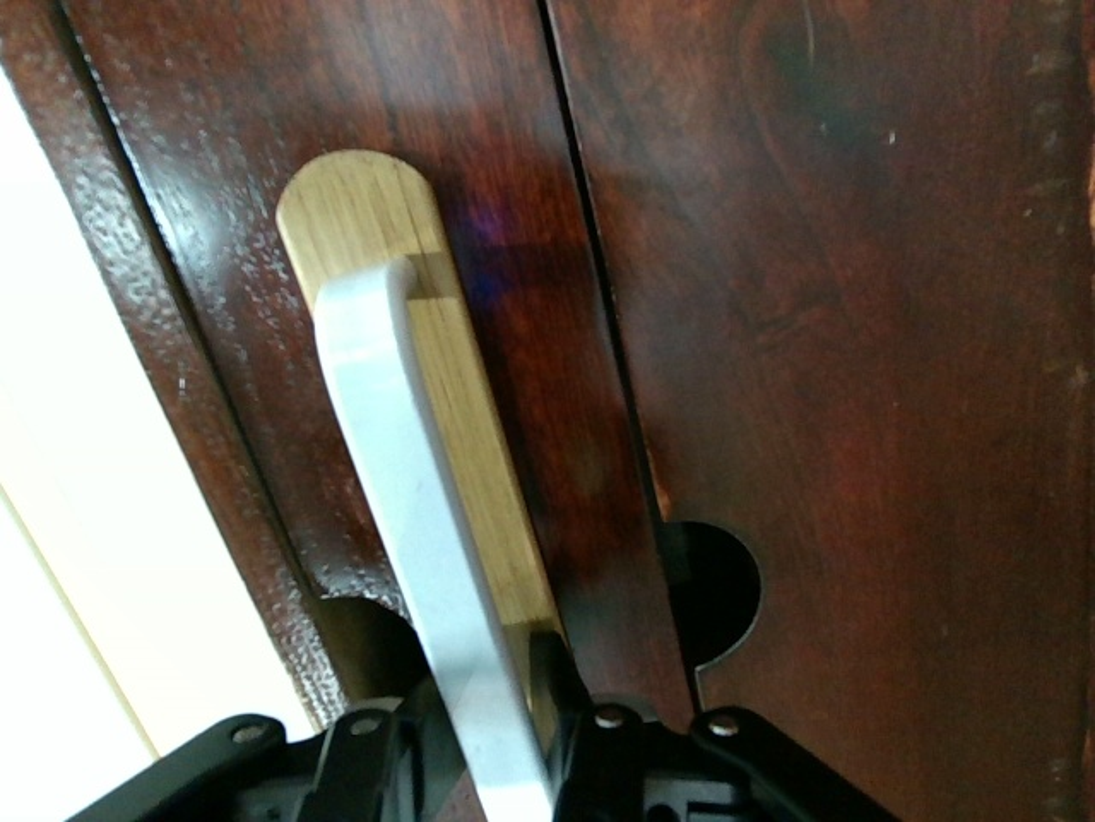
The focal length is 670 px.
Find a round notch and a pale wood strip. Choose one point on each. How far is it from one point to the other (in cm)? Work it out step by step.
Round notch: at (719, 591), depth ~ 15.7 cm
Pale wood strip: at (479, 497), depth ~ 13.8 cm
Difference across the image ~ 6.0 cm
Depth difference = 15.7 - 13.8 = 1.9 cm
Distance = sqrt(difference across the image**2 + depth difference**2) = sqrt(6.0**2 + 1.9**2) = 6.3 cm
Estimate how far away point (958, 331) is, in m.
0.140
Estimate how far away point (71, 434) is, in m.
0.139
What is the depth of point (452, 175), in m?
0.126
